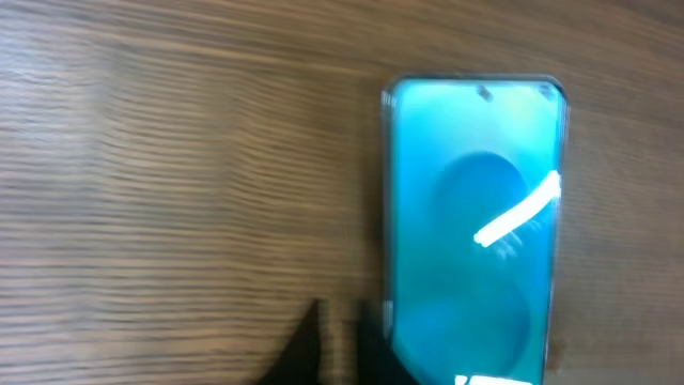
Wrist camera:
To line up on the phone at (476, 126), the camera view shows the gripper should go up.
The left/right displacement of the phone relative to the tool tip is five centimetres right.
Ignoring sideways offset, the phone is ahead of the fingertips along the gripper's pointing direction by five centimetres.
